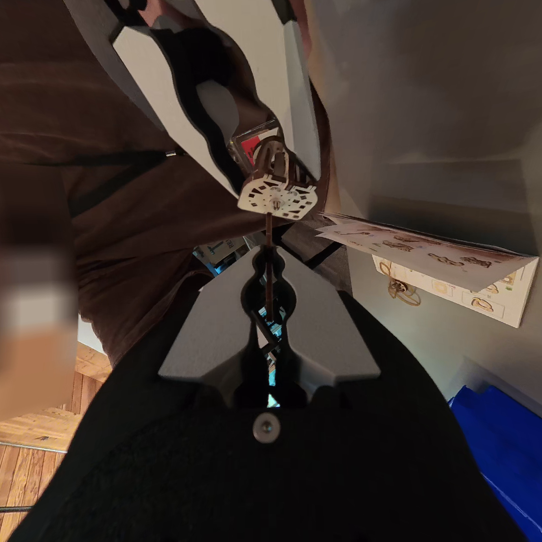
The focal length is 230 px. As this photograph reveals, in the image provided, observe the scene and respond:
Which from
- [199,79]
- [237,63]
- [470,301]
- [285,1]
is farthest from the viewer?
[470,301]

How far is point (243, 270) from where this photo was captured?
0.109 metres

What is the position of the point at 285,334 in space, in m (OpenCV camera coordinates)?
(0.005, 0.021, 0.076)

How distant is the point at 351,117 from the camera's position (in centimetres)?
23.3

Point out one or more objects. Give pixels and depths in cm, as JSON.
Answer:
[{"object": "thin dark wooden stick", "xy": [269, 281], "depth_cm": 12.8}, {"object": "open instruction booklet", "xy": [440, 264], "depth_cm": 16.9}]

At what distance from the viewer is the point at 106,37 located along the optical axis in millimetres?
107

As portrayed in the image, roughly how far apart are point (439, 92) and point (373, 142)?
0.068 meters

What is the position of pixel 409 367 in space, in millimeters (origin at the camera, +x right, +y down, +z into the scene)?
(40, 28, 66)

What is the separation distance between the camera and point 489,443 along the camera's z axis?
260mm

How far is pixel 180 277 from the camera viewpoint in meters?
0.406

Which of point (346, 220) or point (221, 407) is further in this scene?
point (346, 220)

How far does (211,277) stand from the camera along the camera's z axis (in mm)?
452

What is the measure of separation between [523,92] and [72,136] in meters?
0.453

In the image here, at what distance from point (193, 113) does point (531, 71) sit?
0.188m

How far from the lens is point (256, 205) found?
14.3 centimetres

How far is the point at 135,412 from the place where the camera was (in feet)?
0.183

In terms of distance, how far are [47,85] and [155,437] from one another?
0.410 meters

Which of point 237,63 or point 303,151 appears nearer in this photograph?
point 303,151
